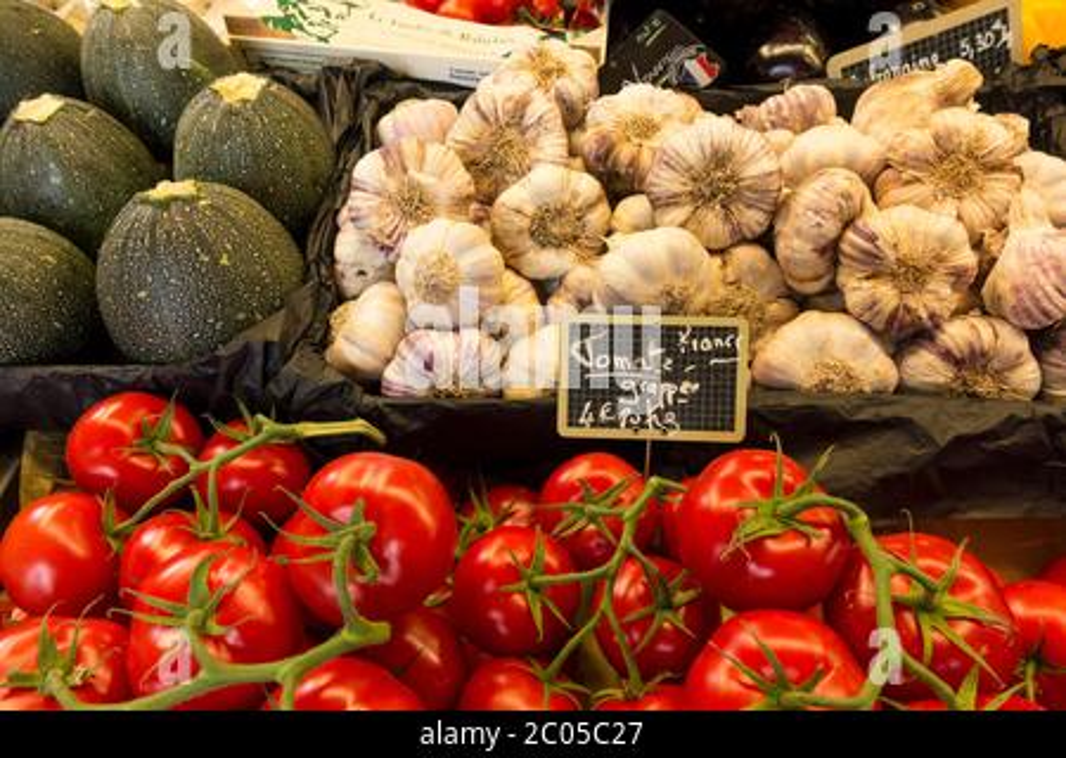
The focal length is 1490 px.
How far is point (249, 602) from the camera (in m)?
0.544
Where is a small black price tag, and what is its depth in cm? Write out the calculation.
Location: (654, 377)
Edge pixels: (562, 377), (747, 380)
Size in the image = √((747 − 562)² + (380 − 377)²) = 185 px
True size ≈ 8.1 cm
Depth = focal length × true size / size in the image = 1490 × 8.1 / 185 = 65.2 cm
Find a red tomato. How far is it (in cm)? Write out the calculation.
Location: (944, 650)
Edge pixels: (842, 579), (1019, 654)
Size in the image = √((1019 − 842)² + (654 − 579)²) = 192 px
True size ≈ 7.1 cm
Depth = focal length × true size / size in the image = 1490 × 7.1 / 192 = 55.1 cm
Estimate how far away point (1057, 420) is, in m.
0.678
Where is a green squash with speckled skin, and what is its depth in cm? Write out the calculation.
Location: (193, 271)
Edge pixels: (100, 311), (285, 230)
Size in the image = √((285 − 100)² + (311 − 230)²) = 202 px
True size ≈ 9.8 cm
Depth = focal length × true size / size in the image = 1490 × 9.8 / 202 = 72.3 cm
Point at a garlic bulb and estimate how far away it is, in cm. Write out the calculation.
Location: (825, 356)
Edge pixels: (759, 351), (894, 363)
Size in the image = √((894 − 759)² + (363 − 351)²) = 136 px
True size ≈ 6.4 cm
Depth = focal length × true size / size in the image = 1490 × 6.4 / 136 = 70.1 cm
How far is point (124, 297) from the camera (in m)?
0.727
